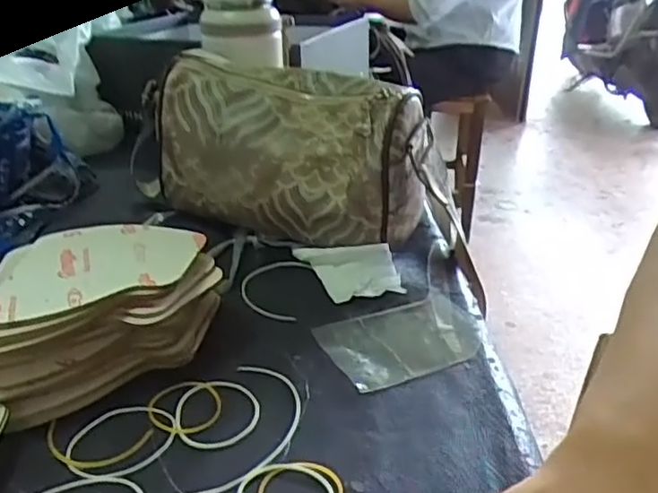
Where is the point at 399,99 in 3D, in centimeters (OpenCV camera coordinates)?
(5.5, -11.4, 51.5)

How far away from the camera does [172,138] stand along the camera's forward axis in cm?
57.1

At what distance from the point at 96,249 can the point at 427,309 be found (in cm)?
24.5

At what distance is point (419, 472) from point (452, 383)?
0.08m

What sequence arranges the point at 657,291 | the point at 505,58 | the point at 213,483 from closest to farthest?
the point at 657,291
the point at 213,483
the point at 505,58

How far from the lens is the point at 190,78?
0.57m

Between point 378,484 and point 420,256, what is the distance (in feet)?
0.85

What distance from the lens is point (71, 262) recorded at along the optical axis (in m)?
0.43

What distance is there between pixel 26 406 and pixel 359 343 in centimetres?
21.6

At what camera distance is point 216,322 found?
489 millimetres

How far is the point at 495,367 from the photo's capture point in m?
0.45

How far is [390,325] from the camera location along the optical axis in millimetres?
486

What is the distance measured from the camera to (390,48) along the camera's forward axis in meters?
1.24

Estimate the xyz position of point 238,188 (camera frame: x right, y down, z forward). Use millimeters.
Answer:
(-76, -49, 555)

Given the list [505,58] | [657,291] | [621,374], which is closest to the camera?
[621,374]

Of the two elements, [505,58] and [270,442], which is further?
[505,58]

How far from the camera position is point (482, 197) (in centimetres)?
271.3

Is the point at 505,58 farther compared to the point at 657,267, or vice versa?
the point at 505,58

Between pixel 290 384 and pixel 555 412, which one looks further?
pixel 555 412

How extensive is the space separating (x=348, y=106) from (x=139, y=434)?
298 mm

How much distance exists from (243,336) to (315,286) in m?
0.08

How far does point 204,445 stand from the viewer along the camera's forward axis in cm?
37.9

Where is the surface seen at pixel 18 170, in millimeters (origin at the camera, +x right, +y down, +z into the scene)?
(-300, -73, 637)
